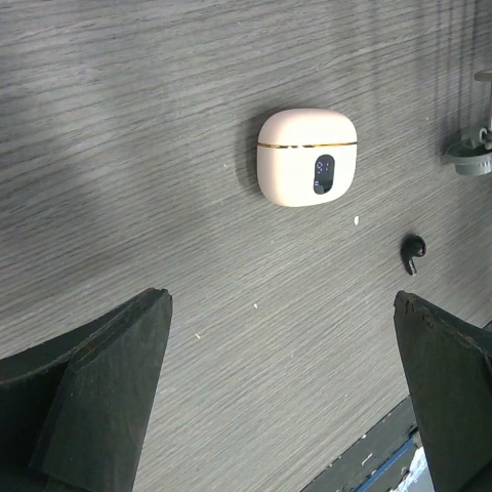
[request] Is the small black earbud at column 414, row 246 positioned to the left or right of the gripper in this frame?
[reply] right
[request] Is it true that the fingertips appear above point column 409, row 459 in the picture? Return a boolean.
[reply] true
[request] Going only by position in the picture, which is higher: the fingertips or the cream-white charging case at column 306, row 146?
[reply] the cream-white charging case at column 306, row 146
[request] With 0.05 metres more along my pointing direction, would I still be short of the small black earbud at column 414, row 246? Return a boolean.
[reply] true
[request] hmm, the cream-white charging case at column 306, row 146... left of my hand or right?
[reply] right
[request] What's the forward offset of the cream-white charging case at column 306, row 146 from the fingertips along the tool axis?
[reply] 6.6 centimetres
